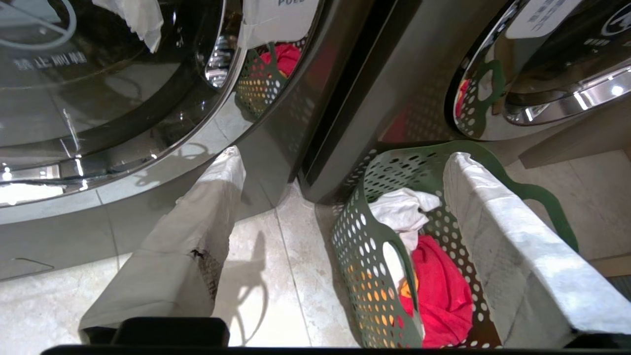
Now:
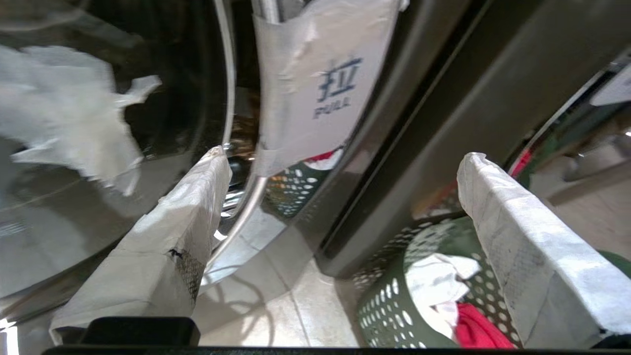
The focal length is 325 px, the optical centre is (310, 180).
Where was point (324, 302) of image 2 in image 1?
[304, 222]
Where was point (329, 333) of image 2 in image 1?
[304, 246]
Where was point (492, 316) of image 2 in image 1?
[446, 245]
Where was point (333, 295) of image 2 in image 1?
[312, 217]
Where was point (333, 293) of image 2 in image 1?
[313, 216]
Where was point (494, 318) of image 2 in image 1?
[447, 247]
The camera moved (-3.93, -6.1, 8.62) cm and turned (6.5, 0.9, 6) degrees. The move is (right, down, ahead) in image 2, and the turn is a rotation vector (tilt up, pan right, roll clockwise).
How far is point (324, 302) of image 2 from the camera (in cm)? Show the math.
Match in image 1: (304, 222)
Lens distortion: small
With the camera's turn undone = (304, 222) rotated by (-6.5, -0.9, -6) degrees = (305, 261)
Parallax in y = 261 - 302 = -41 px
Pixels from centre = 261 - 180 = 81 px
Depth = (focal length × move down - pixels from centre × move ahead) / parallax = (325 × (-6.1) - 81 × 8.62) / (-41) = (-1982.5 - 698.22) / (-41) = -2680.72 / (-41) = 65.4 cm
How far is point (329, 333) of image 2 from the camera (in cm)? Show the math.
Match in image 1: (304, 246)
Lens distortion: small
With the camera's turn undone = (304, 246) rotated by (-6.5, -0.9, -6) degrees = (308, 286)
Parallax in y = 286 - 333 = -47 px
Pixels from centre = 286 - 180 = 106 px
Depth = (focal length × move down - pixels from centre × move ahead) / parallax = (325 × (-6.1) - 106 × 8.62) / (-47) = (-1982.5 - 913.72) / (-47) = -2896.22 / (-47) = 61.6 cm
